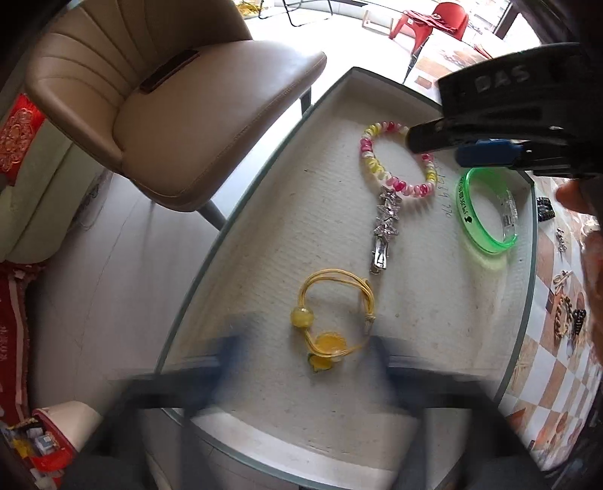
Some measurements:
* **viewer distance to the star hair clip at (384, 226):** 146 mm.
* **the shallow box lid at (241, 211) z-depth:** 121 mm.
* **closer one (pixel (487, 245), pixel (220, 144)):** Pixel (487, 245).
* **Euclidean distance pixel (371, 143) to the star hair clip at (384, 226):** 70 mm.
* **pixel (487, 245) distance from the shallow box lid at (241, 211):** 183 mm.
* **nearest pick (pixel (407, 342), pixel (132, 103)):** Pixel (407, 342).
* **pixel (319, 252) z distance from camera:** 146 mm.
* **measured depth of pixel (226, 287):** 139 mm.
